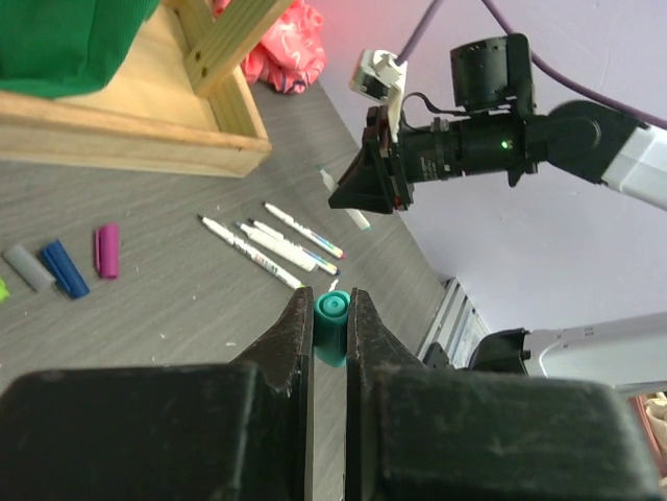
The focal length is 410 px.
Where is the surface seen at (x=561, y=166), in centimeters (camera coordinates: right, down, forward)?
(20.1, -7.6, 35.9)

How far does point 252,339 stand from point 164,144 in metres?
0.183

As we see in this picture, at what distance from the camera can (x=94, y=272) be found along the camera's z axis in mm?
289

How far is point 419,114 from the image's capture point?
2.308ft

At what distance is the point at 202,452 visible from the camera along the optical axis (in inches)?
1.22

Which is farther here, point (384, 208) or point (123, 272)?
point (384, 208)

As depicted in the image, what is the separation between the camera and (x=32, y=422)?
32 mm

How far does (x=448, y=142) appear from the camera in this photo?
0.393m

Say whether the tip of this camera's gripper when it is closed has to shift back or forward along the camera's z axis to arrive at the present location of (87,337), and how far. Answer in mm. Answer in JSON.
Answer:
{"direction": "forward", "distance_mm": 119}

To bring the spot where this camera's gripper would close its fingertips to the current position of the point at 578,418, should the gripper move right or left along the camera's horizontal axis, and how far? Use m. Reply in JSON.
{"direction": "right", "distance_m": 0.022}

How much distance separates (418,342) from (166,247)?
384 millimetres

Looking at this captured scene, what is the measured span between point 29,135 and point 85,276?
0.098 m

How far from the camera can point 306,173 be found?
55.3 centimetres

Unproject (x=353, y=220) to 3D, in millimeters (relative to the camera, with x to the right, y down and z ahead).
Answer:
(29, -45, 594)

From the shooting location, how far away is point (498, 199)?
2.309ft

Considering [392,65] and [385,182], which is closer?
[392,65]

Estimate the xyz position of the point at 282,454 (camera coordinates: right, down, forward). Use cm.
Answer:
(-0.7, 2.7, 5.5)

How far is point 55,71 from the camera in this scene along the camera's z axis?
0.263 m

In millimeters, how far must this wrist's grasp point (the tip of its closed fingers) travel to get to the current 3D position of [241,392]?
114

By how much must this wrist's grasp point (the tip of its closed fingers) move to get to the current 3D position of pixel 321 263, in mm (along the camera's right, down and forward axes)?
(-12, -3, 331)

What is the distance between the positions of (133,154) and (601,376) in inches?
18.88

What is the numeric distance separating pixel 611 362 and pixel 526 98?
0.266 meters

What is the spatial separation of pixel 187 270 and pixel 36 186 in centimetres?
12.2

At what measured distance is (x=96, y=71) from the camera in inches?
10.49

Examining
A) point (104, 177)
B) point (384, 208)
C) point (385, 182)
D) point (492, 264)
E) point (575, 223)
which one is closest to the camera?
point (104, 177)

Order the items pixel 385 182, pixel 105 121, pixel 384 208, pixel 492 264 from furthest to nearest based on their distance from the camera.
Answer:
pixel 492 264 → pixel 384 208 → pixel 385 182 → pixel 105 121

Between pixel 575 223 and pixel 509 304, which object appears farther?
pixel 509 304
